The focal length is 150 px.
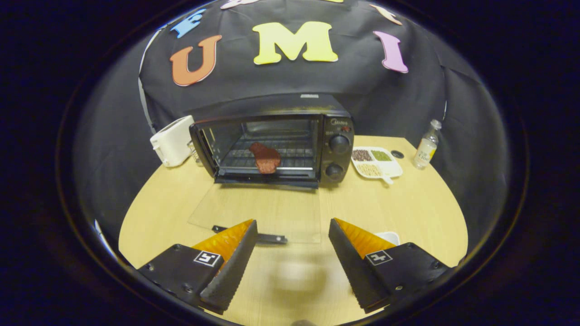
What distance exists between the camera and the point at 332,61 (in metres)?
0.45

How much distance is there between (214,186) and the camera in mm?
364

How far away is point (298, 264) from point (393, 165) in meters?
0.41

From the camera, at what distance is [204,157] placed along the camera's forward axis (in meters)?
0.30

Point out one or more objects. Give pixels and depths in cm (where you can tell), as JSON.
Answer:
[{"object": "wooden table", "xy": [408, 213], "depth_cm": 25.2}, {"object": "reddish food", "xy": [265, 158], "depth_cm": 34.0}, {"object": "toaster oven", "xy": [276, 145]}, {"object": "divided dish", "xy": [375, 161], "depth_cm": 39.8}, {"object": "white toaster", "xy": [172, 141], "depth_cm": 38.9}]

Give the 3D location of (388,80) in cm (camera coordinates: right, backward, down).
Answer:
(45.7, -46.6, -47.3)

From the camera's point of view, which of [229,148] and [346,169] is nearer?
[346,169]

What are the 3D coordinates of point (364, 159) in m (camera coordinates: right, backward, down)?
(0.220, -0.419, -0.021)

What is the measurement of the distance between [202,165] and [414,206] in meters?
0.67

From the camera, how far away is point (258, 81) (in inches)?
20.27

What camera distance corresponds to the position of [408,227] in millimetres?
217

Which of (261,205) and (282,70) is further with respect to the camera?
(282,70)

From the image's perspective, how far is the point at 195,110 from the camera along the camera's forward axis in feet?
1.80

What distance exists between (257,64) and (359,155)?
1.952 feet

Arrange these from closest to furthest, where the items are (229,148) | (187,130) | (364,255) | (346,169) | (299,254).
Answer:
1. (364,255)
2. (299,254)
3. (346,169)
4. (229,148)
5. (187,130)

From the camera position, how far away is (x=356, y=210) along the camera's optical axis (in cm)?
28.5

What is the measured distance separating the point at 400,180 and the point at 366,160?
132 millimetres

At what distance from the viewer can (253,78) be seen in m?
0.50
